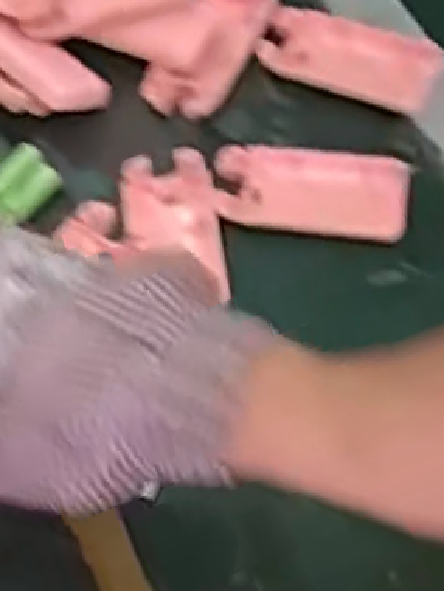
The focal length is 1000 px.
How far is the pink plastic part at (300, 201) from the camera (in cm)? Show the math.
Edges: (220, 185), (409, 202)
Real span ≈ 9.7 cm
Span in pixels = sqrt((409 - 220)^2 + (202 - 185)^2) = 190 px
Depth = focal length * real span / span in pixels = 1000 * 9.7 / 190 = 51.1 cm
